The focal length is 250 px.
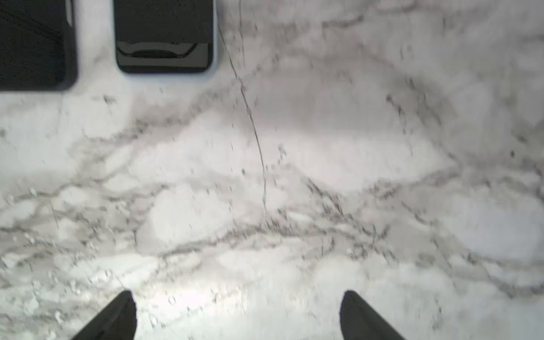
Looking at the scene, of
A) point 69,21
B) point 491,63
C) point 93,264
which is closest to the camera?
point 69,21

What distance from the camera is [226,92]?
18.3cm

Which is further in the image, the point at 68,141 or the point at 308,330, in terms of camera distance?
the point at 308,330

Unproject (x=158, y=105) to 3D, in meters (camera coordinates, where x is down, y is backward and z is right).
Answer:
(-0.046, -0.177, -0.086)

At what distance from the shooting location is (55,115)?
16.7 cm

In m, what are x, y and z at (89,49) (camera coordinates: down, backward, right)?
(-0.084, -0.166, -0.135)

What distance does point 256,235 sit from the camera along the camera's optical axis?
0.646ft

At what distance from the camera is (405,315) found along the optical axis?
22.0 cm

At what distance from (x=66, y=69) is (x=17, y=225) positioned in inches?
4.77

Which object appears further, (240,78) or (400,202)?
(400,202)

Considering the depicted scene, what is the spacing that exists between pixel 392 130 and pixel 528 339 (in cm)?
19.8

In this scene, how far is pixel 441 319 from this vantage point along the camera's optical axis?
22.4cm

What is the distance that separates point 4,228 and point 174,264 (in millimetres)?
135

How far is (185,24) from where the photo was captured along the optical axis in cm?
16.4

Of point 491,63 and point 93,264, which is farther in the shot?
point 491,63

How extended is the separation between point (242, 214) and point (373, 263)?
112mm

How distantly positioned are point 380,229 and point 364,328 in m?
0.135

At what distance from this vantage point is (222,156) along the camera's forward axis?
7.38 inches

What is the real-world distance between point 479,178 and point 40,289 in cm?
35.6

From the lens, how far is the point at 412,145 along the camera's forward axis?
20.6 cm

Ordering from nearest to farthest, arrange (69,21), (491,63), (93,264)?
(69,21) → (93,264) → (491,63)

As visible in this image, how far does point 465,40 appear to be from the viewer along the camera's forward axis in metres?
0.204

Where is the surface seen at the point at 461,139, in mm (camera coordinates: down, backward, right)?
(-22, -211, 143)
